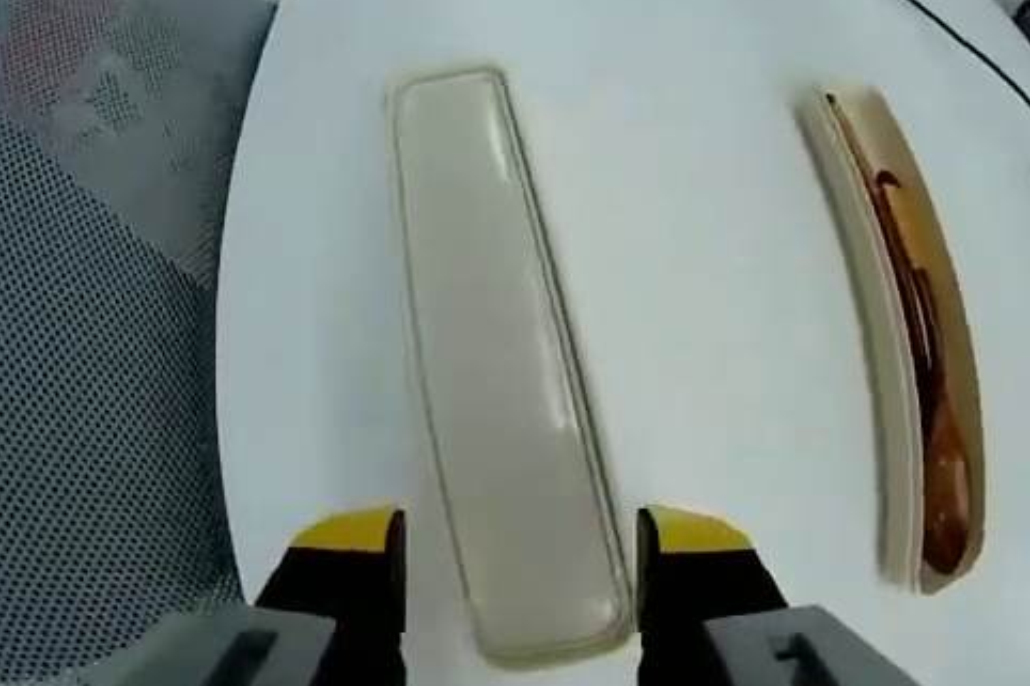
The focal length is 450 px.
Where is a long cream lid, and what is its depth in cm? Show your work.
Position in the image: (505, 357)
Edges: (418, 388), (572, 351)
Size in pixels = sqrt((572 - 418)**2 + (388 - 351)**2) = 158 px
Actual size ~ 5.3 cm
Distance = focal length * actual size / size in pixels = 450 * 5.3 / 158 = 15.1 cm
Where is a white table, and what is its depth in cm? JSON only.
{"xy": [701, 176], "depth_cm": 16.9}
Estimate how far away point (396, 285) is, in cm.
16.2
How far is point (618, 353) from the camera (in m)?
0.149
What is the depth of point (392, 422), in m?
0.146
